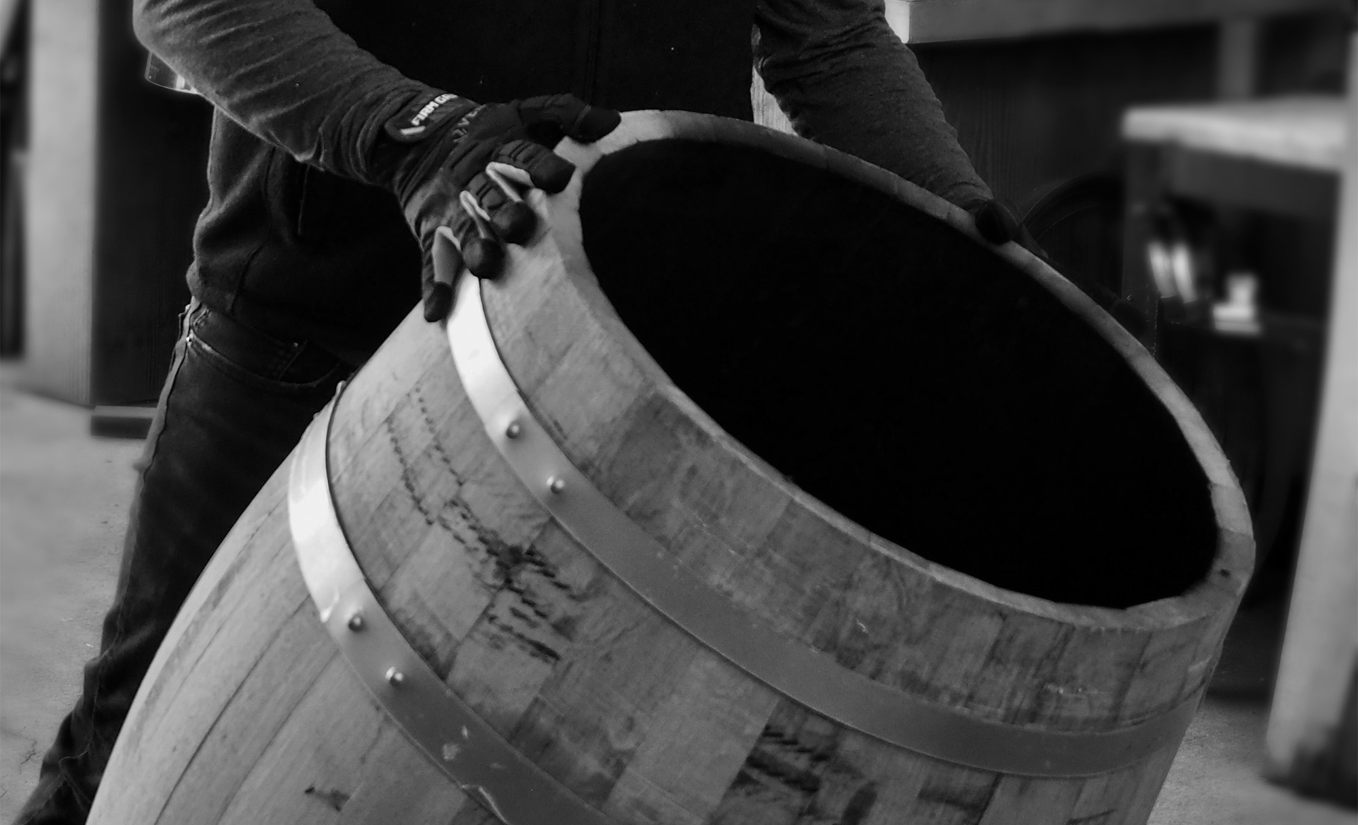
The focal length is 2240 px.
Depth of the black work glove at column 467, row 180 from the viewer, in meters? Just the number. 1.50
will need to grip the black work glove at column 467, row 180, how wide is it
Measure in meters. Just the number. 0.12
